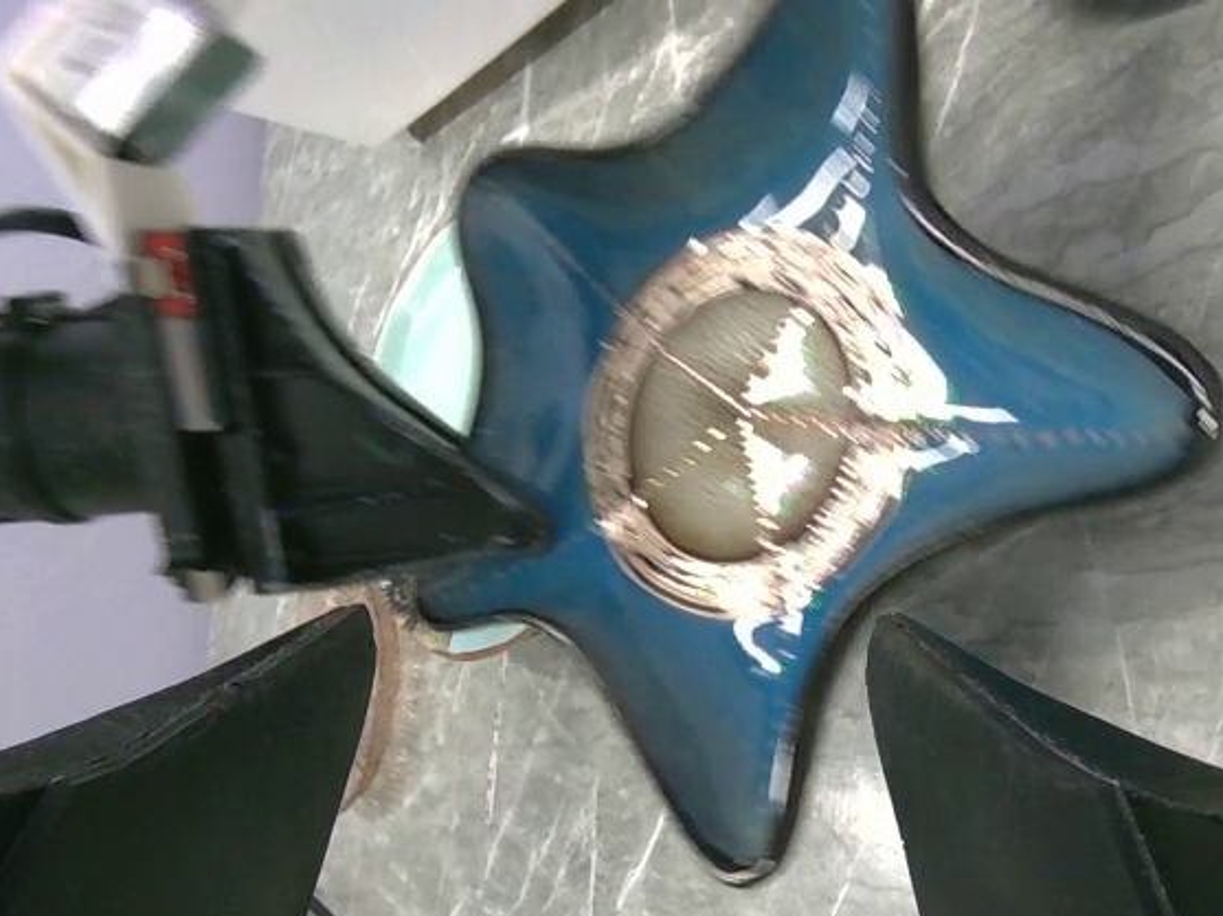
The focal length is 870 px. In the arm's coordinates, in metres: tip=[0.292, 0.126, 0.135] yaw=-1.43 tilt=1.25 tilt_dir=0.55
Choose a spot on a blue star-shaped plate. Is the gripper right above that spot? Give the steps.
Blue star-shaped plate: at (743, 324)
Where the gripper would land: (995, 647)
Gap right in the picture: about -0.038 m
Gap up in the picture: about 0.088 m
Picture right, in the arm's axes = (cos(yaw), sin(yaw)) = (cos(-1.43), sin(-1.43)) = (0.140, -0.990)
Picture up, in the arm's axes = (-sin(yaw), cos(yaw)) = (0.990, 0.140)
Move = gap right * picture right + gap up * picture up = -0.038 * (0.140, -0.990) + 0.088 * (0.990, 0.140) = (0.082, 0.050) m
Goal = tip + move = (0.292, 0.126) + (0.082, 0.050) = (0.374, 0.176) m
Length of the move = sqrt(0.082^2 + 0.050^2) = 0.096 m
Lined up (within 0.02 m)? 0.096 >= 0.02, so no
